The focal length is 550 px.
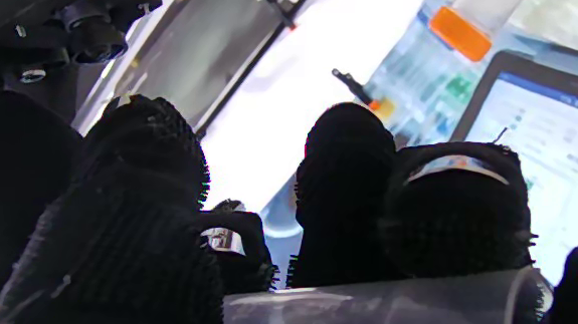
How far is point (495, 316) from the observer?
79 millimetres

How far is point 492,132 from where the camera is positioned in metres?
0.867

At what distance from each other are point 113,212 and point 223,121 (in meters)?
1.458

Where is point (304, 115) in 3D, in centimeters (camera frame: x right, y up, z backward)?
(3.6, 9.8, -120.7)

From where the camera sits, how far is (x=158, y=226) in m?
0.083

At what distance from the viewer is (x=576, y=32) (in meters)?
0.598

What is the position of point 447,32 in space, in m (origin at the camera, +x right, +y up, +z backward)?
(0.084, 0.067, -0.289)

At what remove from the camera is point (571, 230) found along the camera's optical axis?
2.253ft

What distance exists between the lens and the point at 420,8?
1069 mm

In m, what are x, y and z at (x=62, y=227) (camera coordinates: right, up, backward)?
(-0.033, -0.010, -0.083)

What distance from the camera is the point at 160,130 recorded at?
4.28 inches

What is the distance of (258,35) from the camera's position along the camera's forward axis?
166.7 centimetres

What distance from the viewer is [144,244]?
80 mm
